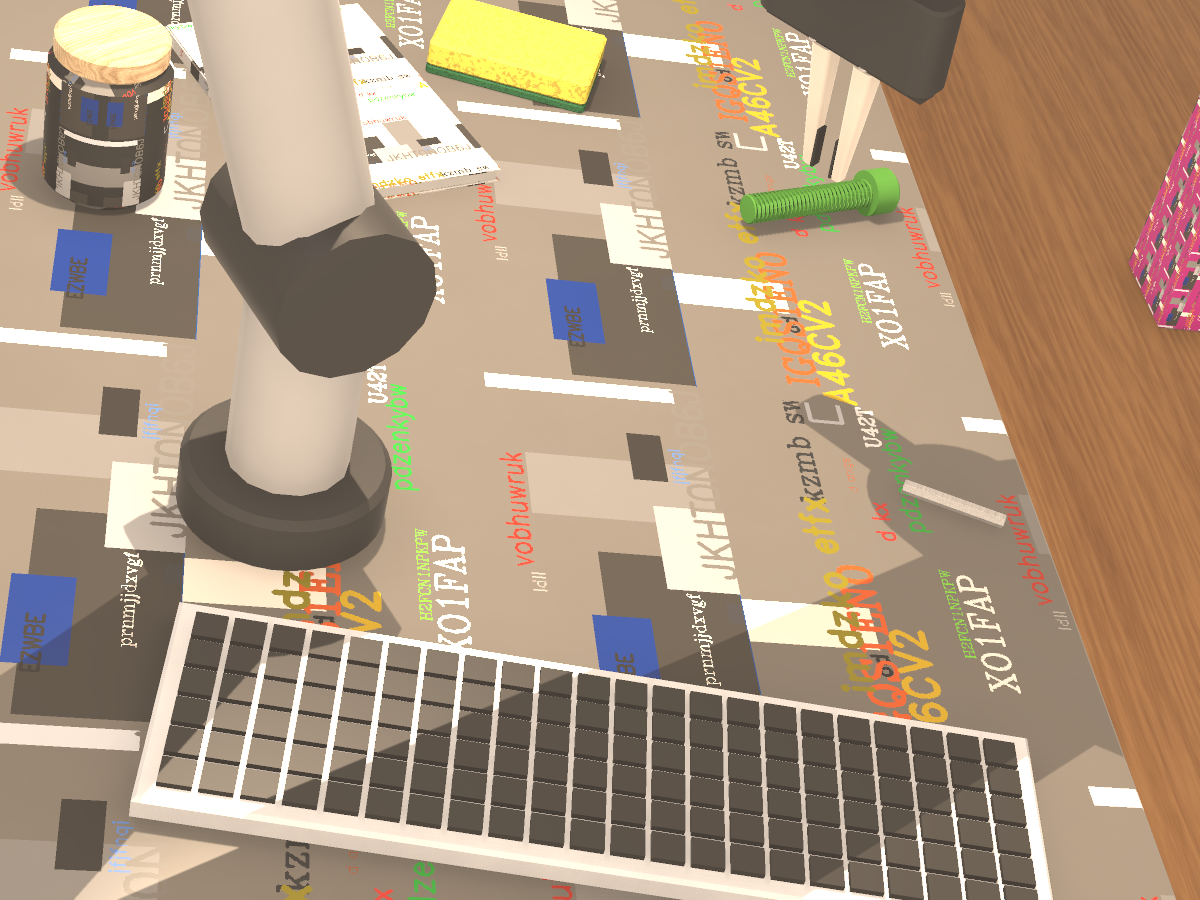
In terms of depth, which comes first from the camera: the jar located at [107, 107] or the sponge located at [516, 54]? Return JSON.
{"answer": "jar"}
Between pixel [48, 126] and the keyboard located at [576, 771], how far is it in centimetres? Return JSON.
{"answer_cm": 54}
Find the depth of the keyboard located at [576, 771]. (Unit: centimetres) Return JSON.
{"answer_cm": 108}
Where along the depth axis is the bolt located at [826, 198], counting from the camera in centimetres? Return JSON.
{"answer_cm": 151}
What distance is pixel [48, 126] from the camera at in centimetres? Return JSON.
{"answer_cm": 135}
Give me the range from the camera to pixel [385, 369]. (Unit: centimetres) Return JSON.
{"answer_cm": 131}
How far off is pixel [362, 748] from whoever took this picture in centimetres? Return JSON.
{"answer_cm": 106}
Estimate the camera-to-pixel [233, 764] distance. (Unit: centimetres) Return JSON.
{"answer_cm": 104}
